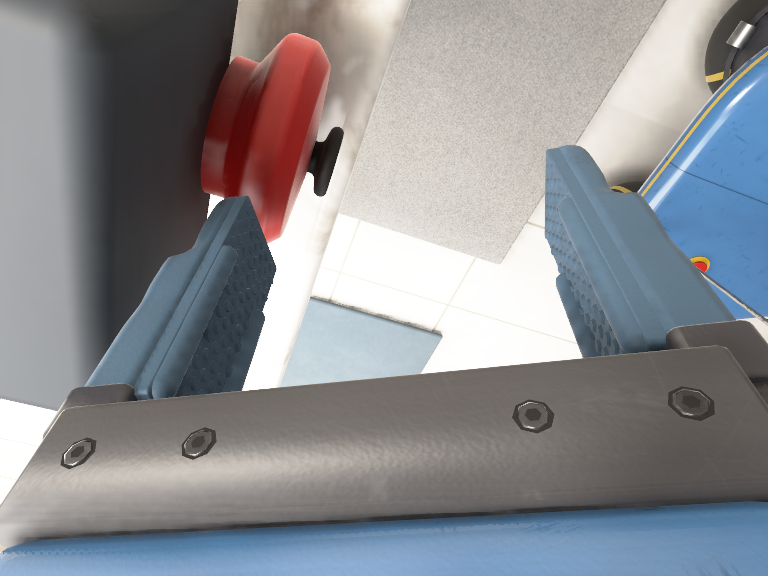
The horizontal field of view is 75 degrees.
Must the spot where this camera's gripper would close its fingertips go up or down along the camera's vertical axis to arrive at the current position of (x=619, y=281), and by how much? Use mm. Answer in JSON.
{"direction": "down", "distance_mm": 21}

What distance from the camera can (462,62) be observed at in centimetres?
93.8

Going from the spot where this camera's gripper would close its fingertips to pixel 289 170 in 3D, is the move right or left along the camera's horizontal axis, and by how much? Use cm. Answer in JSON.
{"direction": "left", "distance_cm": 3.5}

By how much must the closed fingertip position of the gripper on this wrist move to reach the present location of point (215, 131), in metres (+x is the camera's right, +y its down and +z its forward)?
(-0.061, -0.030, 0.015)

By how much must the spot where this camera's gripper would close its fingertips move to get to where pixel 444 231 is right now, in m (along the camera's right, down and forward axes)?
(0.137, -0.110, 1.023)

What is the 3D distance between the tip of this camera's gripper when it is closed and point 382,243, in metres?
1.08

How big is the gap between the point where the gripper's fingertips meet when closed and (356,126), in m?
0.10

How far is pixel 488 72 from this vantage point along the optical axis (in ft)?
3.11

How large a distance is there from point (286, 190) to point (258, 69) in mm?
42

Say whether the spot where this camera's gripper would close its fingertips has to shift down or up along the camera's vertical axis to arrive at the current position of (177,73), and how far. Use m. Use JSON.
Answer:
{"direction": "up", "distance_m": 0.030}

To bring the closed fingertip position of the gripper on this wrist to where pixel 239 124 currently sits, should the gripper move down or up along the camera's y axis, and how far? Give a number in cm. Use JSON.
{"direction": "up", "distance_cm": 3.1}

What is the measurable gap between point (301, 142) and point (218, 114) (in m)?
0.03

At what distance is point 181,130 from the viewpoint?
0.459 ft

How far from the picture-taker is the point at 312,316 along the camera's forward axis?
1.37 meters

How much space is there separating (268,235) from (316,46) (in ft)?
0.22

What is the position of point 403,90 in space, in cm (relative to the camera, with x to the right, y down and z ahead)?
(3.8, -38.4, 97.5)

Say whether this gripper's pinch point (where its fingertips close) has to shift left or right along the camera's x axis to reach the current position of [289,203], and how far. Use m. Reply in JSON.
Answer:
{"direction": "left", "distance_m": 0.038}

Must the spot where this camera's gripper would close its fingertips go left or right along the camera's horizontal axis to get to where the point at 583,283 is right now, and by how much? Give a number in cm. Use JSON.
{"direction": "right", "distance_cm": 4.0}

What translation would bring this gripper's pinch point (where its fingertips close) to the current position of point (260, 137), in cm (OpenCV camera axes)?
(-4.3, -2.4, 0.4)

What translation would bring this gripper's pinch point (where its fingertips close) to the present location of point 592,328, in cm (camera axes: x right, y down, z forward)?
(4.1, 3.1, -4.3)
